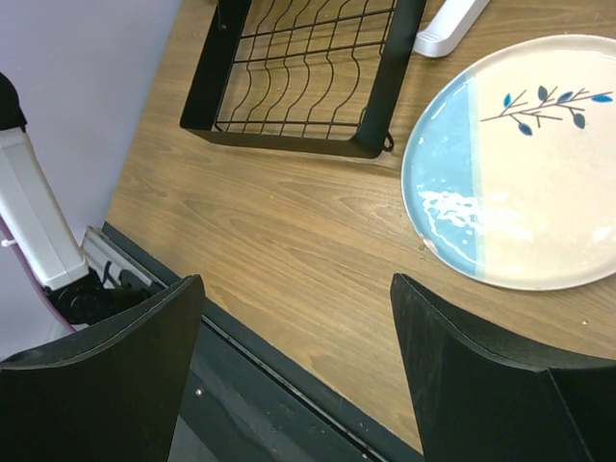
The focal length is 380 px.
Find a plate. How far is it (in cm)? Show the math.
Pixel: (510, 163)
Opposite edges: (508, 48), (508, 287)
Size in the image = 287 - 48 = 239 px
Physical size ~ 20.7 cm
Depth = focal length * physical size / size in the image = 380 * 20.7 / 239 = 32.9 cm
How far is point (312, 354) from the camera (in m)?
0.404
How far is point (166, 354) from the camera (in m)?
0.111
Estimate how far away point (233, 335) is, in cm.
48.0
